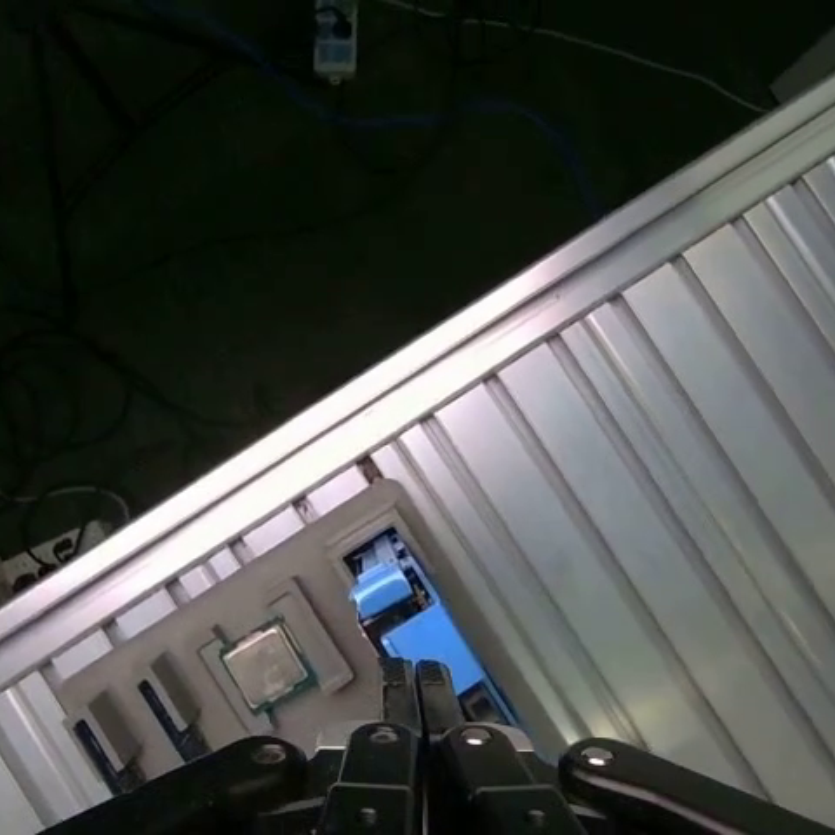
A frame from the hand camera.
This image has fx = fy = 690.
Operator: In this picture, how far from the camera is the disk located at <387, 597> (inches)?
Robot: 7.8
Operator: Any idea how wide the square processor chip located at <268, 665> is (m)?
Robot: 0.037
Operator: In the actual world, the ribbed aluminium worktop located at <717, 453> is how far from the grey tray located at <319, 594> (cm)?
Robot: 22.3
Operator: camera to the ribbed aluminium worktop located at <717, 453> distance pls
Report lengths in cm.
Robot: 36.5
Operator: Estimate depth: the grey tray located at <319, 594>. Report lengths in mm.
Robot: 351
